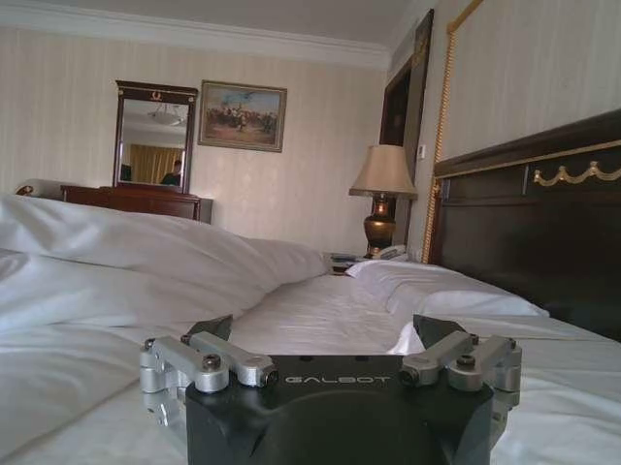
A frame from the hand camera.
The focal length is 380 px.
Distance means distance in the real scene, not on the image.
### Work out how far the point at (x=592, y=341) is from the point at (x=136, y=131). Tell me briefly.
~366 cm

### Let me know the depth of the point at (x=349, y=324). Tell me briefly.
Roughly 107 cm from the viewpoint.

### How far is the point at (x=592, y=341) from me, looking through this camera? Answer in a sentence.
Its depth is about 72 cm.

